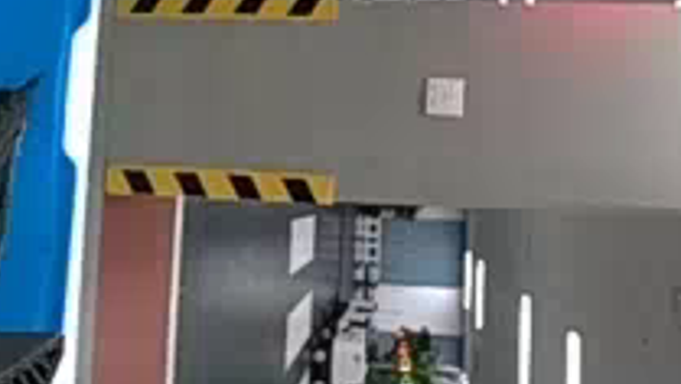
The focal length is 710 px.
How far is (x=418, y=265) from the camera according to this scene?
821.1cm

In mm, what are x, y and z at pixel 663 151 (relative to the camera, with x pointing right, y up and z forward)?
(1013, 130, 2229)

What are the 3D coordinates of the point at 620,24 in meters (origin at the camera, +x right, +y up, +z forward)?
(0.908, 0.546, 2.260)

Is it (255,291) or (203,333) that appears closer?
(203,333)

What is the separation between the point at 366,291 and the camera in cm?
822.6

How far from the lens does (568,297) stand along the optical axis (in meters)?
6.00

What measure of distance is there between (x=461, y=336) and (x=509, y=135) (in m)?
6.22

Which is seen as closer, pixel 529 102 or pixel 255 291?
pixel 529 102

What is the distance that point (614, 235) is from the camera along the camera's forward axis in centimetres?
493.5

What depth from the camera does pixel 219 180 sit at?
2.34 meters

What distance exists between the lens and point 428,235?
821.9 cm

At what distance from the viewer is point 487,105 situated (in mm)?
2281

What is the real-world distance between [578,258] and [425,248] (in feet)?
8.71

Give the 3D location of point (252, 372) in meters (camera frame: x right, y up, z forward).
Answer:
(-0.563, -1.143, 4.597)

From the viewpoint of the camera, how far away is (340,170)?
90.90 inches

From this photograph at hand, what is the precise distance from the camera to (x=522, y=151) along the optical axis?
7.437 feet

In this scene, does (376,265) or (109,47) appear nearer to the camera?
(109,47)

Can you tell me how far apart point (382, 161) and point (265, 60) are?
1.703 feet

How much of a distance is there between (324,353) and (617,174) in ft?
18.00

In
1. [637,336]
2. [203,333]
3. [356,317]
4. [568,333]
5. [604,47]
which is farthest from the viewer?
[356,317]

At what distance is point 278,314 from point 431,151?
3.28 metres

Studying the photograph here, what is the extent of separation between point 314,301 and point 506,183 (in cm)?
483.0

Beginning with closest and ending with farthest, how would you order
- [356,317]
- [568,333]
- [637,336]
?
[637,336], [568,333], [356,317]
